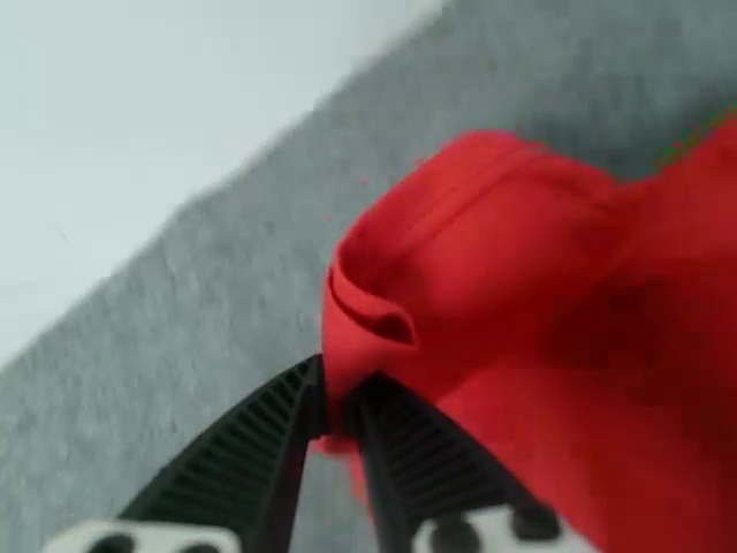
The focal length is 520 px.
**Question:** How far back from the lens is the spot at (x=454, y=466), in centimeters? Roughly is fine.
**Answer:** I'd say 9 cm.

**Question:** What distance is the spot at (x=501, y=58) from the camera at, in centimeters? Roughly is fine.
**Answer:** Roughly 26 cm from the viewpoint.

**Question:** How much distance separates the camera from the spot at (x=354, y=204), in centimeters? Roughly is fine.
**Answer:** Its depth is about 27 cm.

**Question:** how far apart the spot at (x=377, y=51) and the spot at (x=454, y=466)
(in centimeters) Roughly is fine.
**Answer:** I'd say 26 cm.

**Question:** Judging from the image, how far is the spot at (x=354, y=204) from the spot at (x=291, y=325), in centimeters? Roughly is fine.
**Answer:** Just about 7 cm.

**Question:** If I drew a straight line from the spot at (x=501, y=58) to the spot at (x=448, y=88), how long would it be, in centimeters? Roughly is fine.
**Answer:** Roughly 3 cm.

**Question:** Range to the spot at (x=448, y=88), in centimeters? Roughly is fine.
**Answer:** About 27 cm.

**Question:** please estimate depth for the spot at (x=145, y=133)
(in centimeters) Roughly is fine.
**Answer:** Looks like 28 cm.

